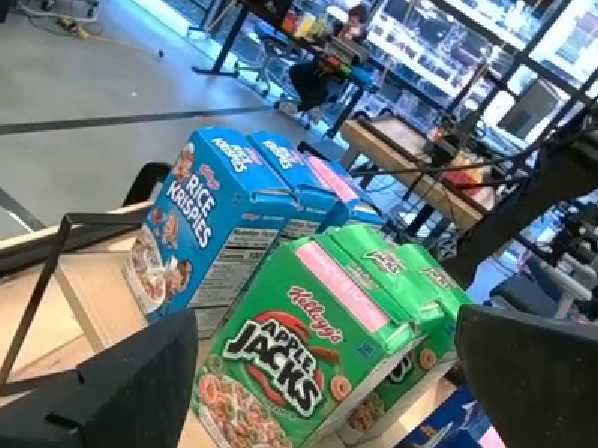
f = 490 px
Question: Which vertical way does the arm shift, in its camera's picture, to aim straight at the green cereal carton located at x=315, y=337?
A. up
B. down
Answer: B. down

Question: Which way is the blue cereal carton located at x=225, y=204 from the gripper, left or right?
A. right
B. left
Answer: B. left

Question: How far is the green cereal carton located at x=315, y=337 in front of your fingers, counting only the direction they point?
A. 1 inch
B. 3 inches
C. 4 inches
D. 2 inches
Answer: C. 4 inches

Question: how far ahead along the gripper direction is the blue cereal carton located at x=225, y=204
A. 15 inches
B. 7 inches
C. 3 inches
D. 32 inches
Answer: B. 7 inches

